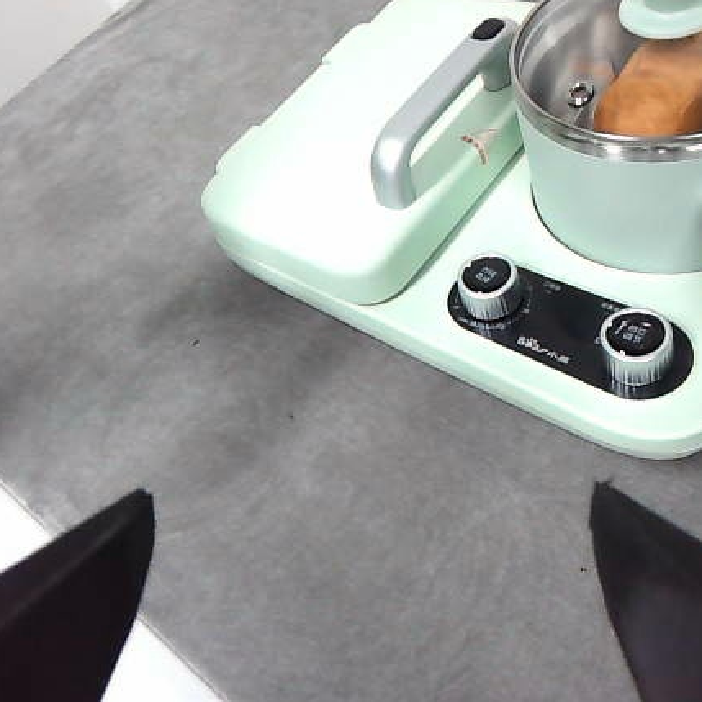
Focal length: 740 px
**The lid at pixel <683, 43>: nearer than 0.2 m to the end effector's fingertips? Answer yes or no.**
No

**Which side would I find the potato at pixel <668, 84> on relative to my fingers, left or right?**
Right

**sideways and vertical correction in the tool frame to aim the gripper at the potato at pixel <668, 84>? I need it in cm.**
14.2 cm right and 5.5 cm up

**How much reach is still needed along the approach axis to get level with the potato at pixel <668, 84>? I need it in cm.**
27.2 cm

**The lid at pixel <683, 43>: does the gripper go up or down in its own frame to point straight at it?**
Up

